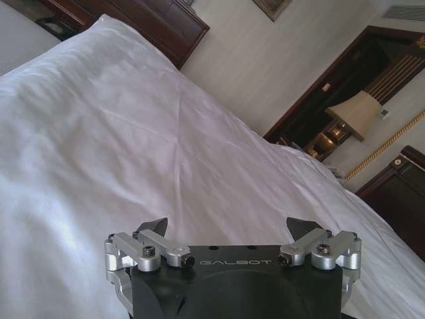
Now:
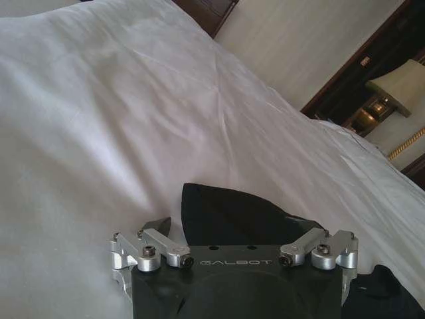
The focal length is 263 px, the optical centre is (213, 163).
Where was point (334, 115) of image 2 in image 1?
[297, 137]
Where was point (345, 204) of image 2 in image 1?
[290, 240]
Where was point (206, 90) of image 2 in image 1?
[165, 142]
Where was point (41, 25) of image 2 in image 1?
[12, 104]
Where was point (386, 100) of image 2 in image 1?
[343, 125]
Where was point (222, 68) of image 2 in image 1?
[185, 110]
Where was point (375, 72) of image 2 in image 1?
[333, 100]
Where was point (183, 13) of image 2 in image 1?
[152, 50]
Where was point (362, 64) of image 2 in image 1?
[324, 89]
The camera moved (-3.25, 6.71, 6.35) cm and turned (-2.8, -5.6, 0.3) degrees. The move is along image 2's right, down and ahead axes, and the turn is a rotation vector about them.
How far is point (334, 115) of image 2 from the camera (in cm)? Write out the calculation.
Same point in image 1: (297, 137)
Lens distortion: small
With the camera's turn undone = (297, 137) rotated by (2.8, 5.6, -0.3) degrees = (327, 122)
Disparity in x = 327 - 334 = -7 px, too small to triangulate
Depth by eye ~ 336.9 cm
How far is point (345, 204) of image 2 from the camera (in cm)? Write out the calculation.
Same point in image 1: (290, 240)
Lens distortion: small
With the camera's turn undone = (290, 240) rotated by (2.8, 5.6, -0.3) degrees = (318, 228)
Disparity in x = 318 - 345 = -27 px
Pixels from centre = 318 - 213 = 105 px
Depth = (focal length * move right - pixels from centre * move ahead) / disparity = (263 * (-3.25) - 105 * 6.35) / (-27) = (-854.75 - 666.75) / (-27) = -1521.5 / (-27) = 56.4 cm
